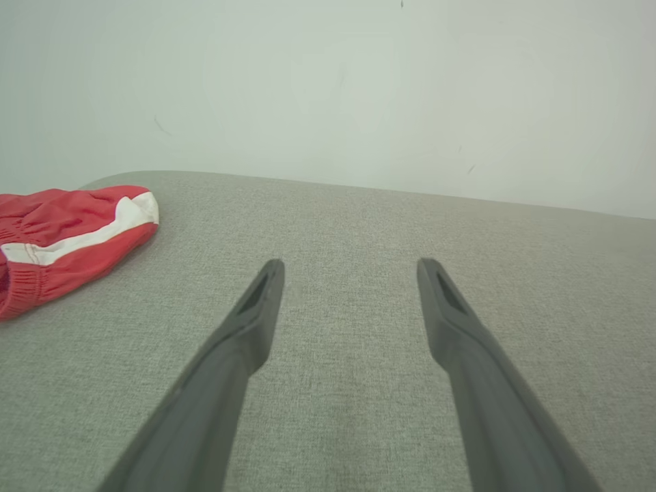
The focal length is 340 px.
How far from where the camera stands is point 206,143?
0.63 meters

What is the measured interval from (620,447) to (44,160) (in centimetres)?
91.2

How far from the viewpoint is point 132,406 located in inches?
7.25

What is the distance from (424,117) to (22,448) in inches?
24.79

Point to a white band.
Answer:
(23,253)

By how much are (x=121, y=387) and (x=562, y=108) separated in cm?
73.1

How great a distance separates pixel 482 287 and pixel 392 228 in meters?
0.11

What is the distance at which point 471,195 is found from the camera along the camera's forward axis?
653 mm

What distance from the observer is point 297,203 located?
0.40 metres

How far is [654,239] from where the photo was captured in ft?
1.32

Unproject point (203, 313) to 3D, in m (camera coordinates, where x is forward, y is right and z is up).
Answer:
(0.238, -0.087, -0.048)

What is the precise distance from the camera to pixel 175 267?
279mm

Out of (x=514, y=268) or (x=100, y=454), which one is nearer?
(x=100, y=454)

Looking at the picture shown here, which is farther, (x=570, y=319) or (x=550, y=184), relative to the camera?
(x=550, y=184)

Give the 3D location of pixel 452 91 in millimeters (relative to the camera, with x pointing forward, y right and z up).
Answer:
(564, 215, 266)

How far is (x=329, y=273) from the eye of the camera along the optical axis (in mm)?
280

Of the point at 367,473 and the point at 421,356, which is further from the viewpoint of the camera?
the point at 421,356

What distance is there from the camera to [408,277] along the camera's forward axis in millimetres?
281
